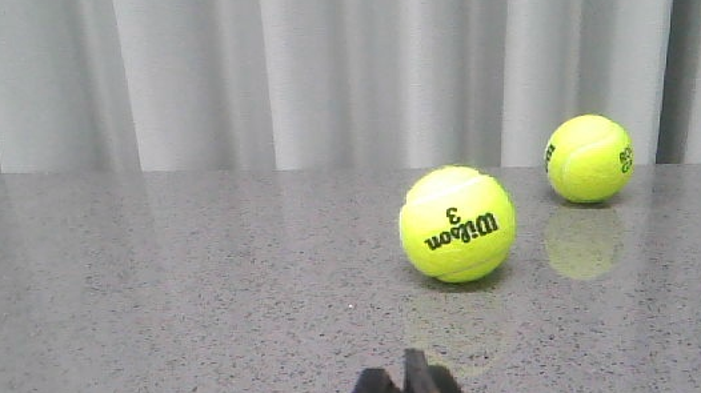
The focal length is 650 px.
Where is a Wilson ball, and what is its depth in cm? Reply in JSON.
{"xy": [457, 223], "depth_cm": 37.4}
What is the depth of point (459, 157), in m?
0.683
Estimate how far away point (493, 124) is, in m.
0.663
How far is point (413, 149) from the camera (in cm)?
67.2
